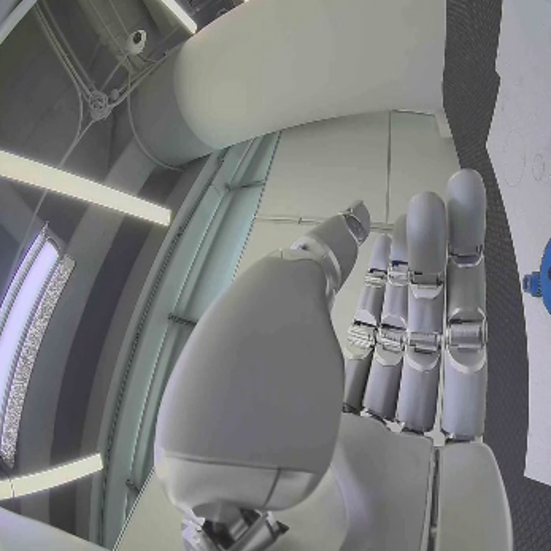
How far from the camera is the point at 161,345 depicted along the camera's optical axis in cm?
176.3

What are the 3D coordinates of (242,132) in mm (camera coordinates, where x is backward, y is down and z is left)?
(-1312, -739, 239)

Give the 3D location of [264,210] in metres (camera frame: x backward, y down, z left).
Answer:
(-1.441, -0.349, 0.080)

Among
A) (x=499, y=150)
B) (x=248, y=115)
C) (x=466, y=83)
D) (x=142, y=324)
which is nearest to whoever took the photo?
(x=499, y=150)

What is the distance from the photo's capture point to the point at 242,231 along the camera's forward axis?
1697 millimetres

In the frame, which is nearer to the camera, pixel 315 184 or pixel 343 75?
pixel 343 75

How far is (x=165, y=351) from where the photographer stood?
1737mm

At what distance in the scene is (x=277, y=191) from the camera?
1.452m

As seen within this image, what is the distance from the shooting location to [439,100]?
0.719 metres

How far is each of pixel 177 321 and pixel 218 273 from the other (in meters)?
0.502

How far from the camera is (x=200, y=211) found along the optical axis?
1.848 meters

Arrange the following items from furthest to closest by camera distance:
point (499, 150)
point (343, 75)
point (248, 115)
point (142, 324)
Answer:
point (142, 324) > point (248, 115) > point (343, 75) > point (499, 150)

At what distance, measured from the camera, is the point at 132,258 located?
5.697 feet

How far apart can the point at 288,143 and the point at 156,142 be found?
1108mm

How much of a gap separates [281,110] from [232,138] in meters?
0.428

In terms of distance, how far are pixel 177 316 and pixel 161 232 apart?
22.24 inches

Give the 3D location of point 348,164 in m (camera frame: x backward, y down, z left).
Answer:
(-1.265, -0.579, -0.447)

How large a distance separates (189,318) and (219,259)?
444mm

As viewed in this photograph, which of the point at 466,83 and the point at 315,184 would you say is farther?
the point at 315,184

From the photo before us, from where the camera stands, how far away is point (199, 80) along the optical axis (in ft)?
3.651

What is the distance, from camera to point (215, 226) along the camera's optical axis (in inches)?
73.80

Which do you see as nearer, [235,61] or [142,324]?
[235,61]

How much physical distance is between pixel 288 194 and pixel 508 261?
131.1cm
